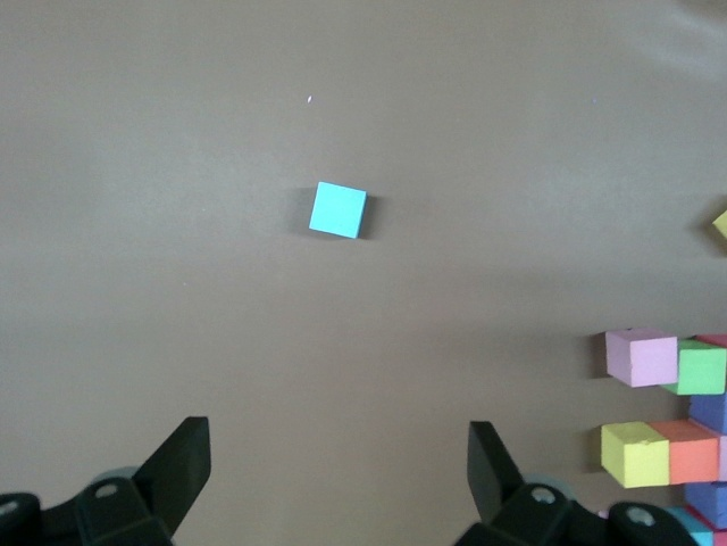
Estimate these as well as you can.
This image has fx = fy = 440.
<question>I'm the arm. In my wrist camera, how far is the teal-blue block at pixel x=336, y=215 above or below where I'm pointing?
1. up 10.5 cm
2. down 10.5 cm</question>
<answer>1</answer>
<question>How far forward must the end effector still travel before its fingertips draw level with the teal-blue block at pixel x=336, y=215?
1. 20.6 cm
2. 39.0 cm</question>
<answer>2</answer>
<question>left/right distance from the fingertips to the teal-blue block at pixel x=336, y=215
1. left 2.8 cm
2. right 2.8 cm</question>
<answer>1</answer>
